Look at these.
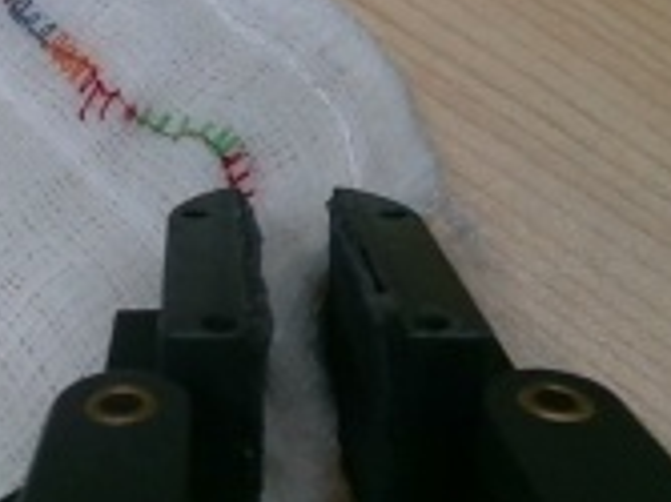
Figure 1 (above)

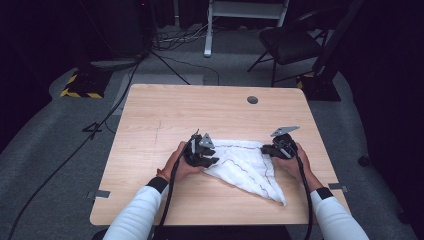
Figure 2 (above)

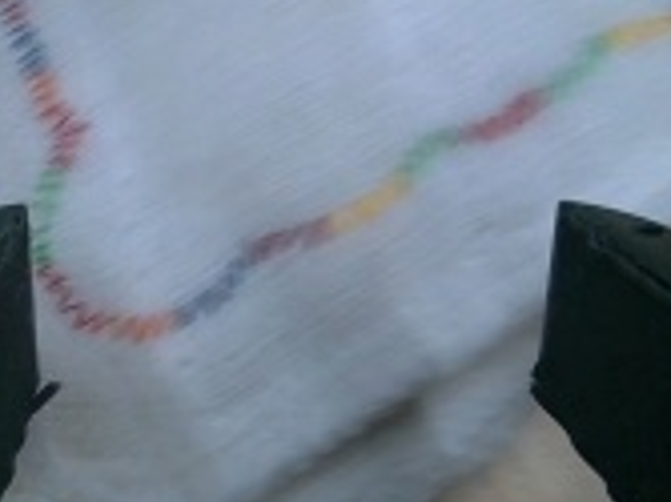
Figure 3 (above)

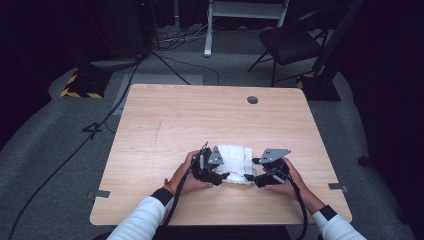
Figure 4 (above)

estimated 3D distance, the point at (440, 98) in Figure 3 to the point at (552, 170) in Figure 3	2.3 cm
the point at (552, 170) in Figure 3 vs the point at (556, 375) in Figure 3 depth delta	5.6 cm
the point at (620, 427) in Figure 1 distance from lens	6.9 cm
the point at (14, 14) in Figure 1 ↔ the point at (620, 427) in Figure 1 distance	8.8 cm
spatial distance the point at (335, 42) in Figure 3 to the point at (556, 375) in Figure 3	8.0 cm
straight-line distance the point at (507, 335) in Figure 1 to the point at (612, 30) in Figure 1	5.0 cm
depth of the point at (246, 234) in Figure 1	8.9 cm
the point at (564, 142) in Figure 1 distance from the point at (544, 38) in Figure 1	1.7 cm
